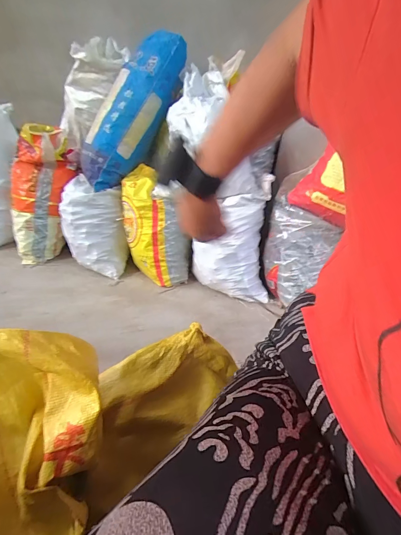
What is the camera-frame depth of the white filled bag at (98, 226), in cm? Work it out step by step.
Opposite edges: (82, 174), (96, 273)
True size across the line of sight ≈ 40.5 cm
Apparent size = √((96 - 82)² + (273 - 174)²) = 100 px
Focal length ≈ 310 px
Depth = focal length · true size / apparent size = 310 · 40.5 / 100 = 125.5 cm
